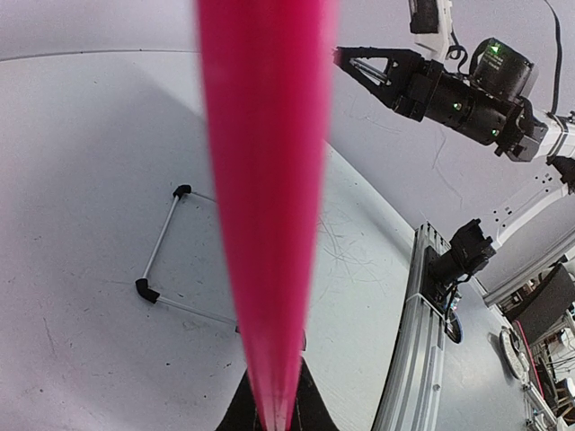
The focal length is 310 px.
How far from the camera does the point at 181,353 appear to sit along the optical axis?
0.233 meters

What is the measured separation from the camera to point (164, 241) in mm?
298

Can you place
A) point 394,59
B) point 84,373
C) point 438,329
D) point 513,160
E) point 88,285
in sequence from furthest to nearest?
point 438,329 → point 513,160 → point 394,59 → point 88,285 → point 84,373

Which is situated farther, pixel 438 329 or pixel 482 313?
pixel 482 313

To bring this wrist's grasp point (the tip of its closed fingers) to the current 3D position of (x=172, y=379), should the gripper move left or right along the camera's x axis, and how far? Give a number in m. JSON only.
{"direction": "left", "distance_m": 0.088}

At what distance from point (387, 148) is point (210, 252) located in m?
0.559

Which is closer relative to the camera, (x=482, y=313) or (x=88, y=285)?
(x=88, y=285)

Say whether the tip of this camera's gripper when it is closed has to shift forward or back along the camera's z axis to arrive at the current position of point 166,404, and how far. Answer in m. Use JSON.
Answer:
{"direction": "forward", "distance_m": 0.102}

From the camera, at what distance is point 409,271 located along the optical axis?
56.6 centimetres

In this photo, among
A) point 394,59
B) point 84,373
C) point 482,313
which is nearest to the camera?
point 84,373

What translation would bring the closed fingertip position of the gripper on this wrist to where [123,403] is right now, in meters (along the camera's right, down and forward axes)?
(-0.117, 0.093, 0.083)

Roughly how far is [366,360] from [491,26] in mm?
730

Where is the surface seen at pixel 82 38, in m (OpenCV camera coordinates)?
(-0.360, -0.313, 0.416)

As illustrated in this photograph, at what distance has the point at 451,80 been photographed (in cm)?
26.8

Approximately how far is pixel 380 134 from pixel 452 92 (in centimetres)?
45.6

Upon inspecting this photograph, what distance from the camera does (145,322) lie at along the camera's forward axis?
232 mm

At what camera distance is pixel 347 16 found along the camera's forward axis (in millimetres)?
641

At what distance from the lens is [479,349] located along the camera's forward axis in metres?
0.520

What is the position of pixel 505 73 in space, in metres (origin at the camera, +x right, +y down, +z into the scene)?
(0.231, -0.140, 0.233)

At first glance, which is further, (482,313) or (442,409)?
(482,313)

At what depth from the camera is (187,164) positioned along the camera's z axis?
1.298 feet

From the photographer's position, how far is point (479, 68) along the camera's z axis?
0.254 metres

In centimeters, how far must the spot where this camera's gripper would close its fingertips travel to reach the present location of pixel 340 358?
27.2

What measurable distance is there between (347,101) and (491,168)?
39.8cm

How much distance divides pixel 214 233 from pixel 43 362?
22.8 cm

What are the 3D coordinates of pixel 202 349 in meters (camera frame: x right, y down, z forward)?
(-0.069, 0.124, 0.246)

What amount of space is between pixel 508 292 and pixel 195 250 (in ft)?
2.707
